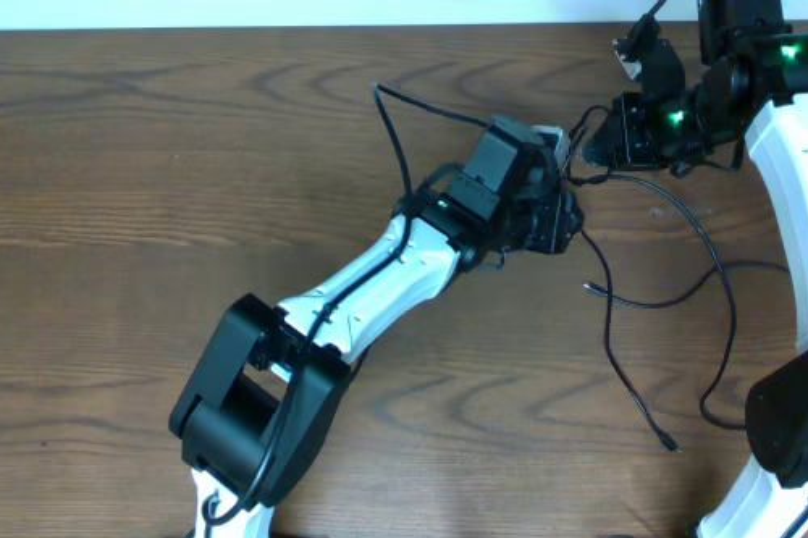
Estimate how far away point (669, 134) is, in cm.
65.1
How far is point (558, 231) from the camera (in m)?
0.749
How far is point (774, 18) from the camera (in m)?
0.575
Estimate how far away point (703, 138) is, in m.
0.632
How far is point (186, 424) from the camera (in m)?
0.503
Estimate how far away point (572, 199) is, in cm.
76.5
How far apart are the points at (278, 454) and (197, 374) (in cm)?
7.7
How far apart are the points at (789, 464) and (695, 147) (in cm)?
29.0
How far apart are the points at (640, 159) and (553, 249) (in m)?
0.130
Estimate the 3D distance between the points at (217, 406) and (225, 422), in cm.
1.3
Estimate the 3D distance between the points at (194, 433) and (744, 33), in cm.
51.1
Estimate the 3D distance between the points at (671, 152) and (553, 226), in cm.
13.7
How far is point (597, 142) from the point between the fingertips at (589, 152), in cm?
2.3
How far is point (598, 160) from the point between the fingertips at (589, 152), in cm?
2.6
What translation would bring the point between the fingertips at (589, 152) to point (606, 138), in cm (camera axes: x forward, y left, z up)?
-2.7, -1.1, 1.0
